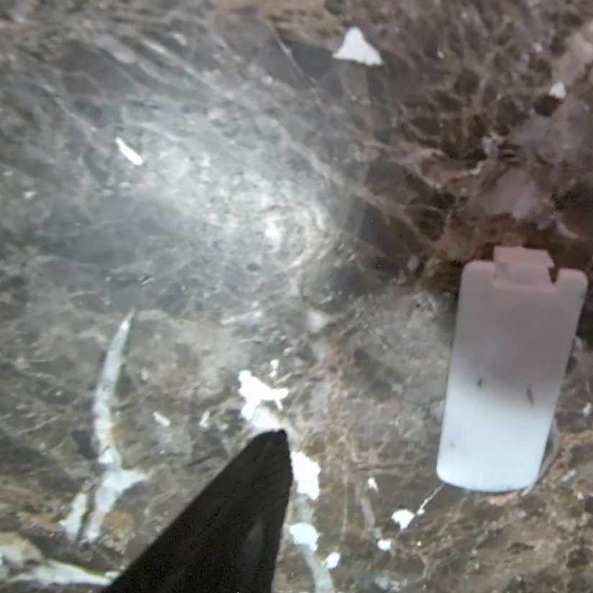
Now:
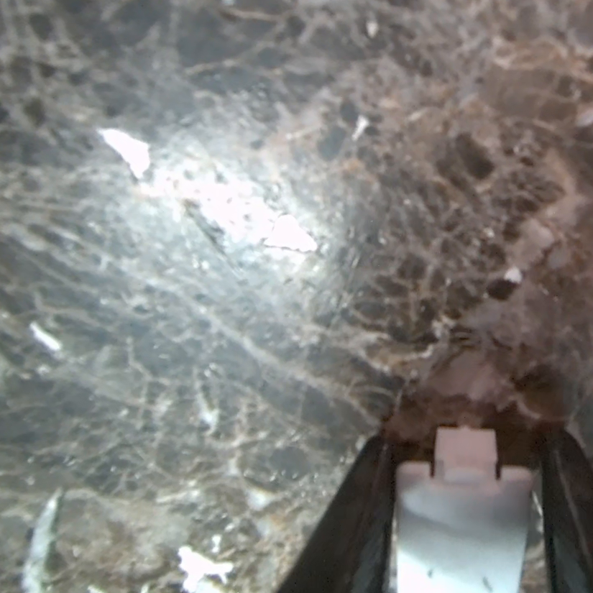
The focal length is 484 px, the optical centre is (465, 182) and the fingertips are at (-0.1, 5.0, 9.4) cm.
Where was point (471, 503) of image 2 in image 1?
[527, 304]
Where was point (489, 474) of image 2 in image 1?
[546, 275]
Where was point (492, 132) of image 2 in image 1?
out of view
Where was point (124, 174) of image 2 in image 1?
out of view
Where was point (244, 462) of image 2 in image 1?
[304, 282]
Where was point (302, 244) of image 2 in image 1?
[368, 58]
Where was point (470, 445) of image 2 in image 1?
[526, 254]
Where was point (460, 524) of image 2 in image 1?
[514, 328]
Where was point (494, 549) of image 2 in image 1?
[540, 356]
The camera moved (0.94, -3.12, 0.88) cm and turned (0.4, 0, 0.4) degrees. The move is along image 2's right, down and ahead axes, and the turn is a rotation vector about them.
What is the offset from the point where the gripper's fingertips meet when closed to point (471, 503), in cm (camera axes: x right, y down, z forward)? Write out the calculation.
Same point in image 1: (527, 304)
Lens distortion: small
Without the rotation = (527, 304) rotated by (-0.4, 0, -0.4) degrees = (528, 307)
Parallax in y = 307 - 503 = -196 px
Pixels from centre = 307 - 182 = 125 px
Depth = (focal length * move down - pixels from centre * move ahead) / parallax = (484 * (-3.12) - 125 * 0.88) / (-196) = (-1510.08 - 110) / (-196) = -1620.08 / (-196) = 8.3 cm
Right of the camera: about 0.1 cm
Down from the camera: about 5.1 cm
From the fingertips = (right, down, depth) - fingertips = (0.1, 5.1, 8.3) - (-0.1, 5.0, 9.4) = (0.2, 0.1, -1.1) cm
Between the fingers? yes
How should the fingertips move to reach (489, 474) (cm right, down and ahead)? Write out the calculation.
Same point in image 1: (546, 275)
Lens distortion: small
Without the rotation = (546, 275) rotated by (-0.4, 0, -0.4) degrees = (547, 278)
Parallax in y = 278 - 474 = -196 px
Pixels from centre = 278 - 182 = 96 px
Depth = (focal length * move down - pixels from centre * move ahead) / parallax = (484 * (-3.12) - 96 * 0.88) / (-196) = (-1510.08 - 84.48) / (-196) = -1594.56 / (-196) = 8.1 cm
Right of the camera: about 0.4 cm
Down from the camera: about 4.6 cm
From the fingertips = (right, down, depth) - fingertips = (0.4, 4.6, 8.1) - (-0.1, 5.0, 9.4) = (0.5, -0.4, -1.3) cm
Between the fingers? maybe
